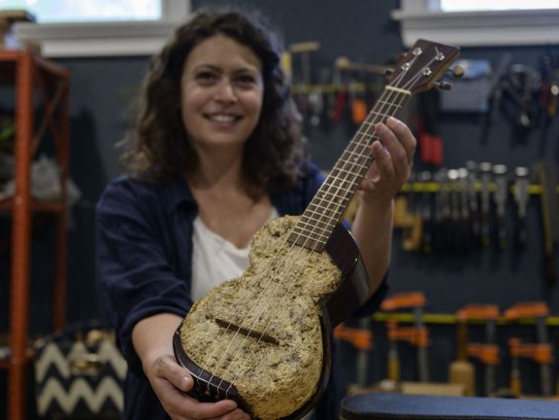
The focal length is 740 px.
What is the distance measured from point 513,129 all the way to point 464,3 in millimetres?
627

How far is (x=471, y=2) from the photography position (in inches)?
134

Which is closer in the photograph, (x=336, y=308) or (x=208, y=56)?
(x=336, y=308)

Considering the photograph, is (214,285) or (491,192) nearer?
(214,285)

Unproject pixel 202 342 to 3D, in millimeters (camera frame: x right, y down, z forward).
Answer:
(-106, 183, 1015)

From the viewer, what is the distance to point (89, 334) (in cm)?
306

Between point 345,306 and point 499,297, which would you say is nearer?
point 345,306

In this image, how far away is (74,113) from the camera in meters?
3.45

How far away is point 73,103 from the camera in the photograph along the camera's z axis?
3.45 metres

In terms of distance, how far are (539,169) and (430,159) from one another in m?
0.46

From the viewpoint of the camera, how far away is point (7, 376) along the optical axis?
11.0ft

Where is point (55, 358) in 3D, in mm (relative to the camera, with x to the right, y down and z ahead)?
(-858, 568, 2812)

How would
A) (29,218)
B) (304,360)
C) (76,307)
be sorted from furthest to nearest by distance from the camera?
1. (76,307)
2. (29,218)
3. (304,360)

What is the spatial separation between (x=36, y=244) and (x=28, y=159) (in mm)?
707

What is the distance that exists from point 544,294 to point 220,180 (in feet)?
7.19

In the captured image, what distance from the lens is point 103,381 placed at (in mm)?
2798

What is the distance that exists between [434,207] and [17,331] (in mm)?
1826

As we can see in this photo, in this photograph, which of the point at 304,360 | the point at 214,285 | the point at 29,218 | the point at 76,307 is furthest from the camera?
the point at 76,307

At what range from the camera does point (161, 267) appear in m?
1.29

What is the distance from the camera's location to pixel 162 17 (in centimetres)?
345

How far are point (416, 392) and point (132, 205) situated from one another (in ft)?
6.30

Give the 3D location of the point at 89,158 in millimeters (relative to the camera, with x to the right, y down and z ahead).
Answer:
(-888, -238, 3433)

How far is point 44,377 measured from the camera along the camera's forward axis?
2803 mm
